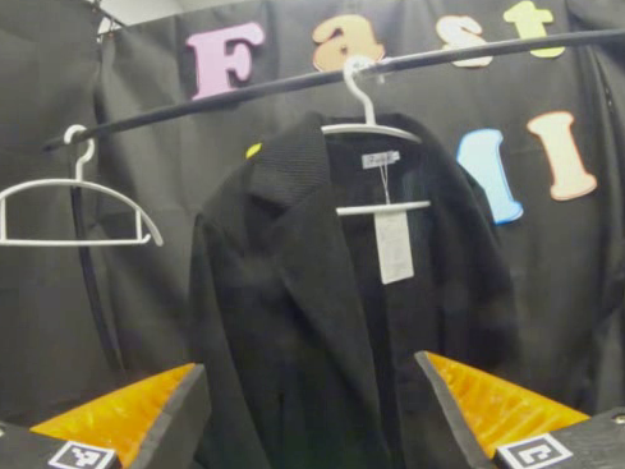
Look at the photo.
Need depth of point (441, 28) from the camera. A rough figure will do. Answer: Point (441, 28) sits about 43 inches away.
Need depth of point (400, 331) from the camera. A rough figure will do. Answer: Point (400, 331) sits about 18 inches away.
Need depth of point (276, 403) from the camera. A rough figure will do. Answer: Point (276, 403) sits about 14 inches away.
Need depth of point (5, 373) from the camera. A rough figure will do. Answer: Point (5, 373) sits about 29 inches away.
Need depth of point (17, 104) from the camera. A rough figure will do. Answer: Point (17, 104) sits about 34 inches away.
